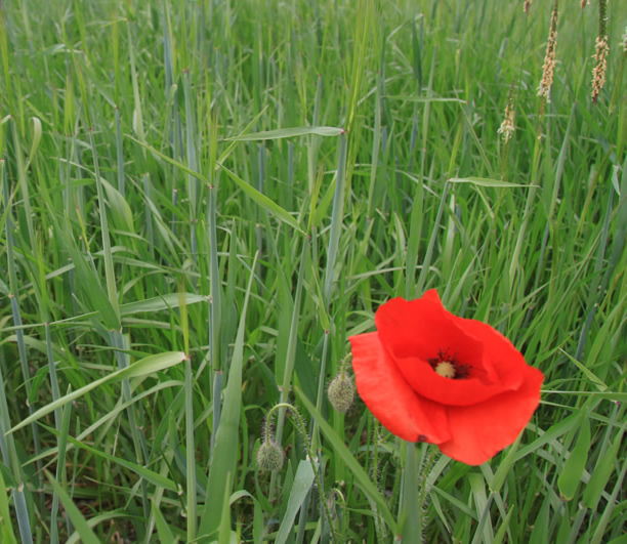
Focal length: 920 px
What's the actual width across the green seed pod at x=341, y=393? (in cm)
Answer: 1.2 cm
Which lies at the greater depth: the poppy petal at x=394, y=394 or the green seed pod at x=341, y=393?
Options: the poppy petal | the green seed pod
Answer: the green seed pod
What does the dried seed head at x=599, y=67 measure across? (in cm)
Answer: 0.7 cm
